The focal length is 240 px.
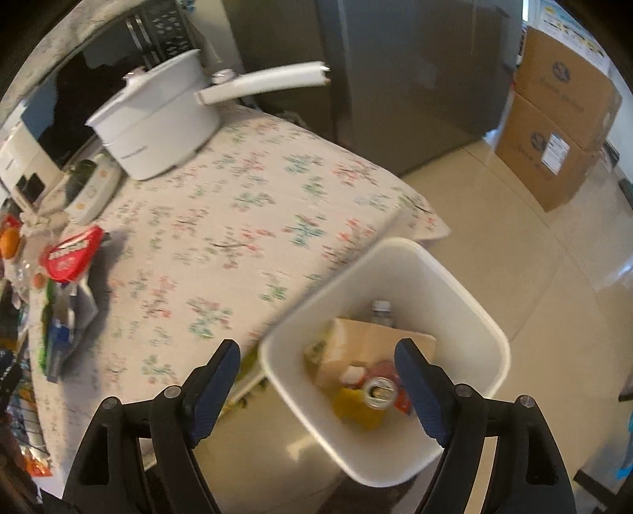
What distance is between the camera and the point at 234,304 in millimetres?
213

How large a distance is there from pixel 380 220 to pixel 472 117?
0.725 metres

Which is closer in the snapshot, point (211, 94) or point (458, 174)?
point (211, 94)

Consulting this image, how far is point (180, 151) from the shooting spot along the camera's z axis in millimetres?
316

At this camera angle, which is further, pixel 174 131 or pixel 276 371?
pixel 174 131

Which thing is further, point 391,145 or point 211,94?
point 391,145

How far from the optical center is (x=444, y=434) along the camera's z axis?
0.058m

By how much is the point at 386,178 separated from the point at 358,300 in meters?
0.188

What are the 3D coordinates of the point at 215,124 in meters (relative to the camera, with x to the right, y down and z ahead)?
(-0.185, -0.276, 0.346)

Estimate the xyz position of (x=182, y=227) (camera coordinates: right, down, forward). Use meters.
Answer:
(-0.171, -0.063, 0.270)

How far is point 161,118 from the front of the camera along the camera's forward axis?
0.816ft

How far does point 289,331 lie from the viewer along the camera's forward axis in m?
0.263

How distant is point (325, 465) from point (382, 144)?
698 mm

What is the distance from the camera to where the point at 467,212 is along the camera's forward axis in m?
0.579

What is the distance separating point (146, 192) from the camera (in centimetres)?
32.7

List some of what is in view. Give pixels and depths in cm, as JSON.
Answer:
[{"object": "red drink can", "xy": [380, 390], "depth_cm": 29.4}, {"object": "white bin", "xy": [475, 316], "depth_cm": 23.2}]

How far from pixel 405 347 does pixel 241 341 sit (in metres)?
0.149

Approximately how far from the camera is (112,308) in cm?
23.6
